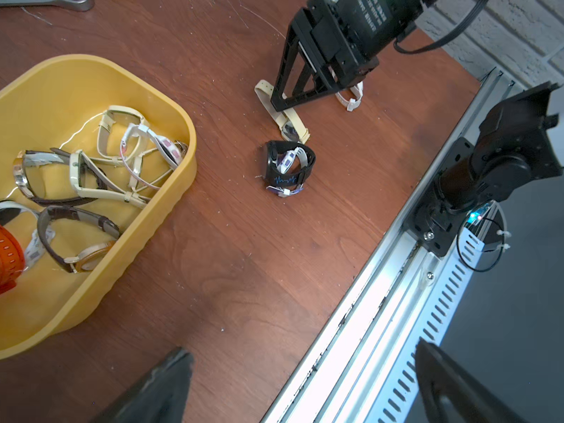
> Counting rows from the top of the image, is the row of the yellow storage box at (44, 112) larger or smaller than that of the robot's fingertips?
Smaller.
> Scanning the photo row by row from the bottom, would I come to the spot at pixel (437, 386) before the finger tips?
Yes.
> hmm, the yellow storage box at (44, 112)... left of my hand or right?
Left.
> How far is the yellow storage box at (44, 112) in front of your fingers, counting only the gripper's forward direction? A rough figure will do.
20 cm.
